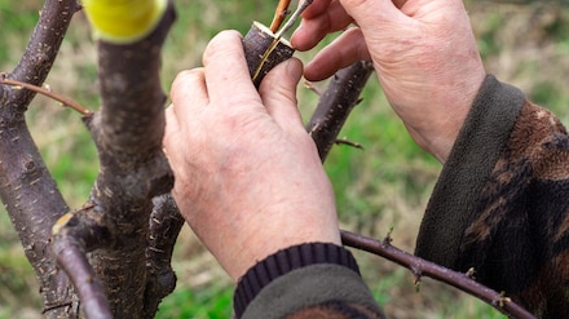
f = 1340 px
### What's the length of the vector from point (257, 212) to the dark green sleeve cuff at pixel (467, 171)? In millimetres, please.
I'd say 149 mm.

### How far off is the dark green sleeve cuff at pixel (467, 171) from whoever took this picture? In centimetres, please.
It's 75.9 cm away.

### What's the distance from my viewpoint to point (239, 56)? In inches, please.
I'd say 28.2 in.

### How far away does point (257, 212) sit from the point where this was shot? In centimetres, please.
It's 66.8 cm away.

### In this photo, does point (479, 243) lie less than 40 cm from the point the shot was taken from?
No.

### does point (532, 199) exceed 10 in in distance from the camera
Yes.

